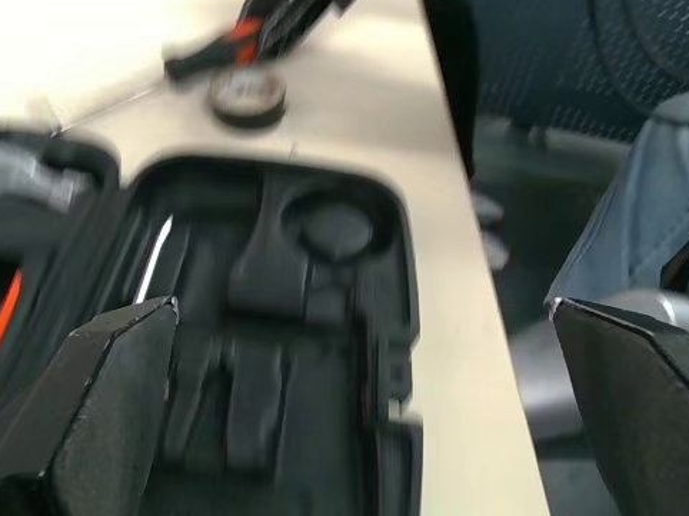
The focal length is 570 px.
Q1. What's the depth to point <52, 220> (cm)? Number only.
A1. 26.3

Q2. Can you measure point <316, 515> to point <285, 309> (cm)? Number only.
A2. 8.9

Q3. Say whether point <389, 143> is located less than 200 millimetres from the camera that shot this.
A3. nope

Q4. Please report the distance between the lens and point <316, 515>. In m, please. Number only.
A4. 0.203

